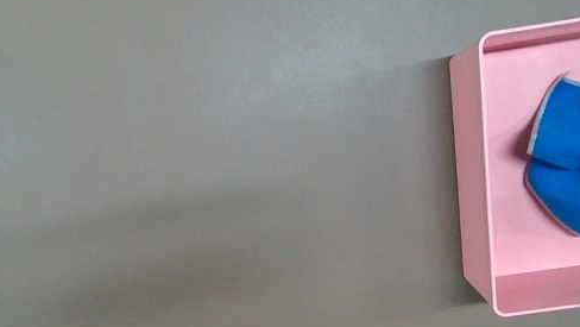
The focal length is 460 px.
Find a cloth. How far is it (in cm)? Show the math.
Position in the image: (579, 157)
Edges: (572, 81), (572, 232)
Size in the image = 232 - 81 = 151 px
Actual size ≈ 19.2 cm
Depth = focal length · actual size / size in the image = 460 · 19.2 / 151 = 58.5 cm
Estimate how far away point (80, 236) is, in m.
0.638
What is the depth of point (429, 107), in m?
0.592
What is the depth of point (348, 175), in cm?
61.1
